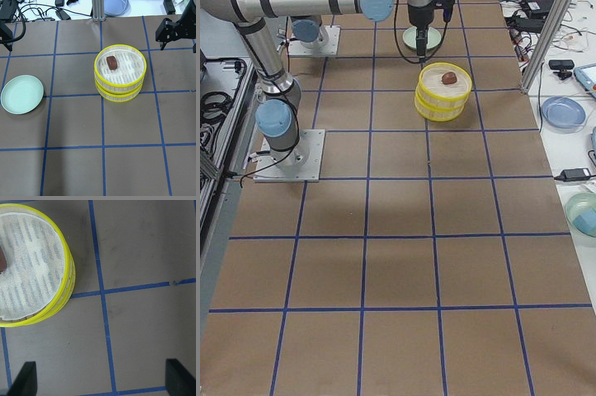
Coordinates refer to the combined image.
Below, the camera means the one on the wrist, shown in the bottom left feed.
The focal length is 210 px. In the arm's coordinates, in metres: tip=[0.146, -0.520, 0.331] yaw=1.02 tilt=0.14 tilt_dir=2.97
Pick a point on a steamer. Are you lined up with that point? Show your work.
Steamer: at (23, 281)
Where the gripper would land: (97, 316)
Offset right in the picture ≈ -0.140 m
Offset up in the picture ≈ 0.079 m
Picture right, in the arm's axes = (cos(yaw), sin(yaw)) = (cos(1.02), sin(1.02)) = (0.523, 0.852)
Picture up, in the arm's axes = (-sin(yaw), cos(yaw)) = (-0.852, 0.523)
Move = offset right × picture right + offset up × picture up = -0.140 × (0.523, 0.852) + 0.079 × (-0.852, 0.523) = (-0.141, -0.078) m
Goal = tip + move = (0.146, -0.520) + (-0.141, -0.078) = (0.005, -0.598) m
Distance to move = √((-0.141)² + (-0.078)²) = 0.161 m
Lined up (within 0.02 m)? 0.161 ≥ 0.02, so no
